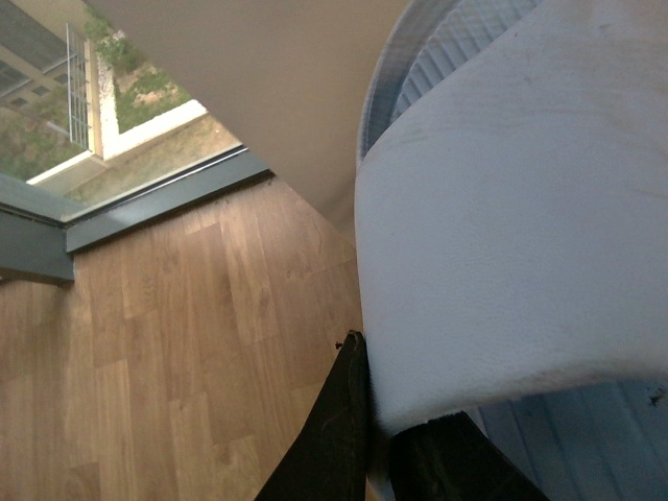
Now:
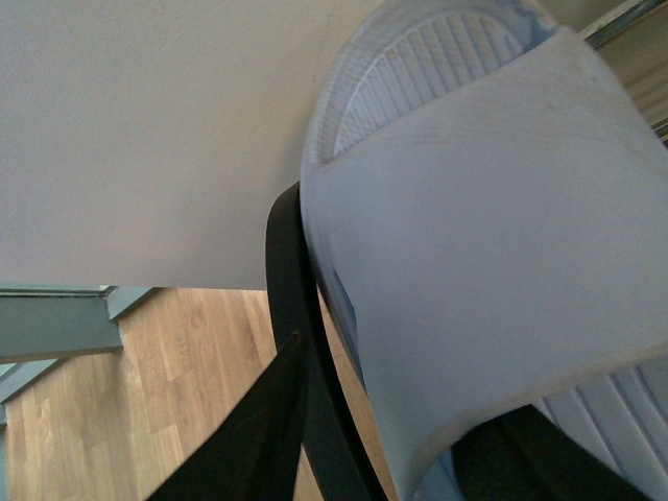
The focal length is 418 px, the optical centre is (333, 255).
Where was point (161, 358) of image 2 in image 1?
[120, 296]
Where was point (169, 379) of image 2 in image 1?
[127, 317]
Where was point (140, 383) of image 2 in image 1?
[89, 319]
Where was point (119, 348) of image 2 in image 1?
[69, 281]
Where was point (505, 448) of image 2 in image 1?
on the gripper
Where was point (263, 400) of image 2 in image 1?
on the gripper
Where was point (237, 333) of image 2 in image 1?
[213, 281]
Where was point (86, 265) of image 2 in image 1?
[274, 151]
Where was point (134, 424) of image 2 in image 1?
[73, 358]
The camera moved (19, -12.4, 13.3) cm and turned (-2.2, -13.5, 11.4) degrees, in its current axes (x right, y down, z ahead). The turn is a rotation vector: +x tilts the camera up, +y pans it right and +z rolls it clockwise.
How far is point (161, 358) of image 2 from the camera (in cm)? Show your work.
In image 1: (120, 296)
Lens distortion: small
Corrected for the turn = (120, 296) rotated by (2.2, 13.5, -11.4) degrees = (242, 306)
Disparity in x = 242 - 161 = 81 px
Pixels from centre = 242 - 333 = -91 px
Depth = (focal length * move right - pixels from centre * move ahead) / disparity = (418 * 19 - (-91) * 13.3) / 81 = (7942 - (-1210.3)) / 81 = 9152.3 / 81 = 113.0 cm
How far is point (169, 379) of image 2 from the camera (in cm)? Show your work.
In image 1: (127, 317)
Lens distortion: small
Corrected for the turn = (127, 317) rotated by (2.2, 13.5, -11.4) degrees = (252, 323)
Disparity in x = 252 - 169 = 83 px
Pixels from centre = 252 - 333 = -81 px
Depth = (focal length * move right - pixels from centre * move ahead) / disparity = (418 * 19 - (-81) * 13.3) / 83 = (7942 - (-1077.3)) / 83 = 9019.3 / 83 = 108.7 cm
